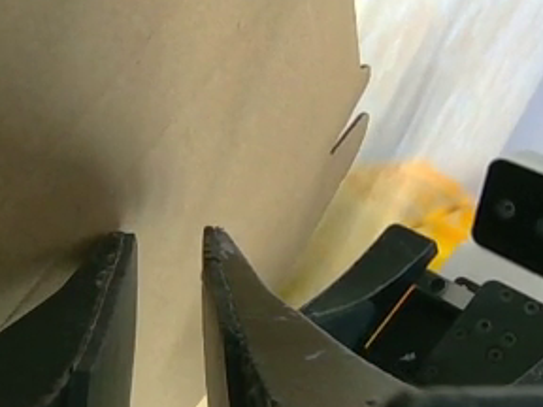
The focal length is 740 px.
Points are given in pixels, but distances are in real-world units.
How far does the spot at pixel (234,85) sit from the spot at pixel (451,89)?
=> 245 millimeters.
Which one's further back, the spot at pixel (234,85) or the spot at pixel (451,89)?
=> The spot at pixel (451,89).
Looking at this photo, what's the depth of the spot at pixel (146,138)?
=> 142 millimeters.
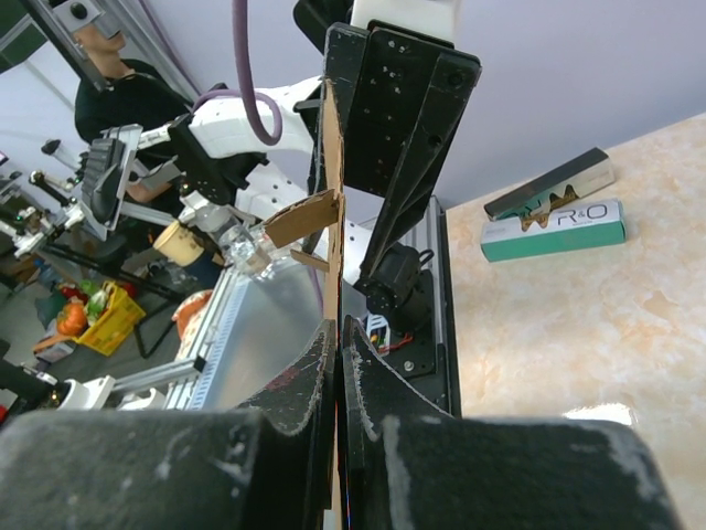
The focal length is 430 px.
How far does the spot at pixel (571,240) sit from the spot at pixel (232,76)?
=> 601 millimeters.
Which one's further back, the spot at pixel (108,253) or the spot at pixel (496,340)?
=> The spot at pixel (108,253).
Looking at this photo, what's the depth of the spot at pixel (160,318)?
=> 3049 millimeters.
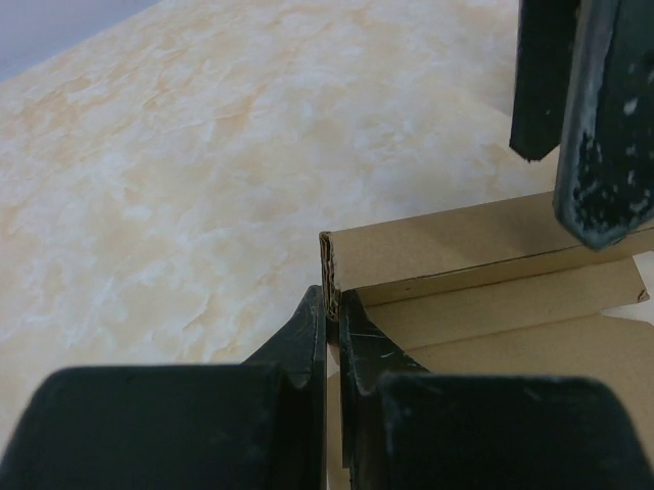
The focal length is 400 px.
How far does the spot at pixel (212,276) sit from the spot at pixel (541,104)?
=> 201 millimeters.
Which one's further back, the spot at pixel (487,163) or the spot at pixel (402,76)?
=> The spot at pixel (402,76).
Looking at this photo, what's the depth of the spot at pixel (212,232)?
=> 272 millimeters.
